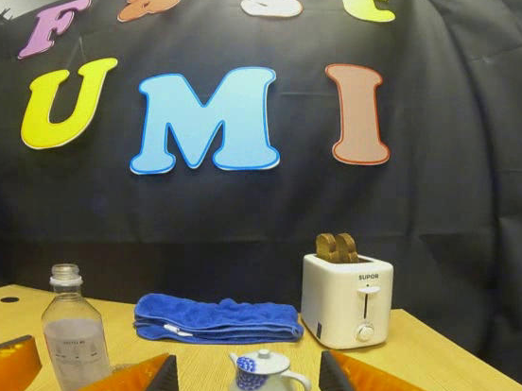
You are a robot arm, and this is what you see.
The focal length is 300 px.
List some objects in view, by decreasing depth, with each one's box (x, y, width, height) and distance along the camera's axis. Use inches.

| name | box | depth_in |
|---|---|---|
| brown letter I | [325, 63, 65, 102] | 27.5 |
| blue letter M | [130, 67, 150, 108] | 27.0 |
| yellow letter U | [21, 58, 97, 91] | 26.2 |
| blue towel | [134, 294, 170, 50] | 21.6 |
| white toaster | [301, 254, 92, 95] | 18.0 |

